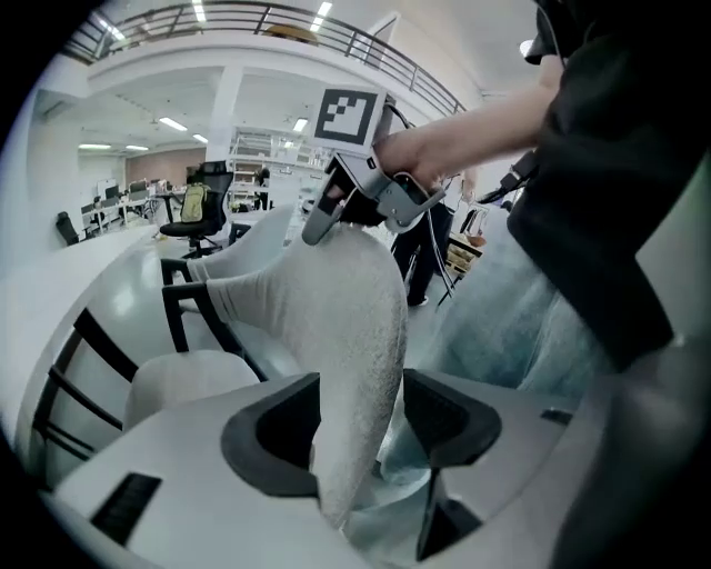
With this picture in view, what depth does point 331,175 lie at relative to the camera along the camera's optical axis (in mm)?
161

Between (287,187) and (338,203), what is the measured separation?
2200 millimetres

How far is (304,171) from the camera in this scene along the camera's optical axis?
2058 mm

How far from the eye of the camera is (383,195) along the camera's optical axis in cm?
17.1

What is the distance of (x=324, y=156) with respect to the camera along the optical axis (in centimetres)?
206.5

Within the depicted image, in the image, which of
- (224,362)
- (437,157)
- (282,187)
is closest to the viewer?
(437,157)

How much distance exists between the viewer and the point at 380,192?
168 mm

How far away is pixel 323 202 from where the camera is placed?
0.182 m

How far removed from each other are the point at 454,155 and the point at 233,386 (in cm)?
56.2

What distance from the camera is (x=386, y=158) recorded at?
0.494 ft

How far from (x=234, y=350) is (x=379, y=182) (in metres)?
0.556

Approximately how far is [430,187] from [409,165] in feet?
0.113

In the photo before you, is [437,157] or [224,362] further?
[224,362]

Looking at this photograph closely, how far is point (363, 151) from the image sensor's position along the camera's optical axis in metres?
0.126

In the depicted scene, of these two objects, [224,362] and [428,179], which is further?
[224,362]

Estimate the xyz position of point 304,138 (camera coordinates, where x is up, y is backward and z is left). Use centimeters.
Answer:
(205.0, -179.3, 72.2)

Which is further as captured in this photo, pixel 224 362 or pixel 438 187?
pixel 224 362

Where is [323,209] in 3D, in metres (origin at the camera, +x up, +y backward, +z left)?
(0.092, -0.186, 0.040)

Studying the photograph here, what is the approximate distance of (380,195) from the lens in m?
0.172

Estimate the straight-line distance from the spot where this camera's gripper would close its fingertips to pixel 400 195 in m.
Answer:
0.169

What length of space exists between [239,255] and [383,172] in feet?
1.527

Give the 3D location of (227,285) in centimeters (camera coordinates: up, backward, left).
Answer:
(0.5, -32.4, 29.6)

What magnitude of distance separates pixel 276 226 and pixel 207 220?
1.434 m

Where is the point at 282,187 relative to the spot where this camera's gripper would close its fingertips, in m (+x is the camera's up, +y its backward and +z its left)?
(1.309, -1.703, 0.945)

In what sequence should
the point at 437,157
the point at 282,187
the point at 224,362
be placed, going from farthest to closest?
1. the point at 282,187
2. the point at 224,362
3. the point at 437,157

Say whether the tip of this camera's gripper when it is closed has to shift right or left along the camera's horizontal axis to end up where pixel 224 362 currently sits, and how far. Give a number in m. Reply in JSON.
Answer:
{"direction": "left", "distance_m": 0.348}
